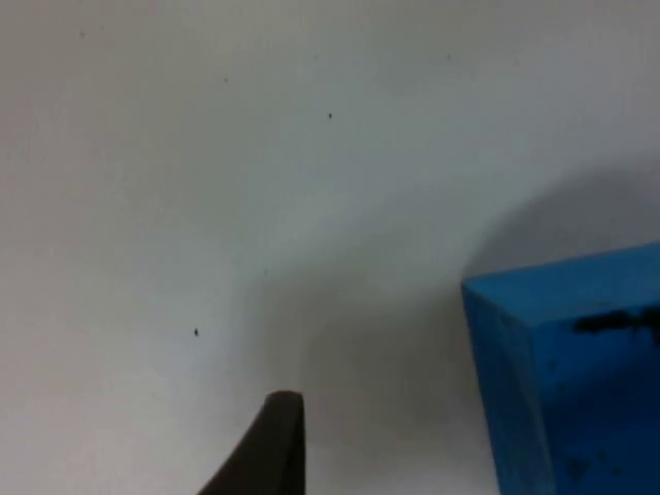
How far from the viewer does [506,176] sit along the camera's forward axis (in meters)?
0.135

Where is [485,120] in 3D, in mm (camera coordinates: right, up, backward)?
(33, 31, -134)

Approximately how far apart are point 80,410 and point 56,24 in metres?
0.084

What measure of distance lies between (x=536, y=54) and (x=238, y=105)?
0.209 feet

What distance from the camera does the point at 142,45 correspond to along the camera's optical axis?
13.4 centimetres

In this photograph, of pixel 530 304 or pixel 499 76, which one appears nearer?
pixel 530 304

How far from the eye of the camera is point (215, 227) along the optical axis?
0.137 metres

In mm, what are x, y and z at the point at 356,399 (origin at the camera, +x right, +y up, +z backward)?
(6, -30, -140)

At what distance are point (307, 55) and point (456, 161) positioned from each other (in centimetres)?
3.9

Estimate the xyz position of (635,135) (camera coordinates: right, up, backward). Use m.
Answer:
(0.065, 0.027, -0.134)

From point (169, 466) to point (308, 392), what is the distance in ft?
0.117

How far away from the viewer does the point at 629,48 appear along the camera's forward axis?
0.133m

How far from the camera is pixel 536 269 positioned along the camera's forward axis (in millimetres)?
132

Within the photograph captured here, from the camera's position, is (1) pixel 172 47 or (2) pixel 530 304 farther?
(1) pixel 172 47

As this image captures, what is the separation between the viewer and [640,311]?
0.088 metres

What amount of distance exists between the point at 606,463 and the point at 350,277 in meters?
0.065

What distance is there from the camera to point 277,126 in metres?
0.135

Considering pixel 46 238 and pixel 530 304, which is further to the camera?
pixel 46 238

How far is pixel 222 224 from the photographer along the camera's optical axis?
13.7 cm

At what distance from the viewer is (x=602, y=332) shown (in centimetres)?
8.8
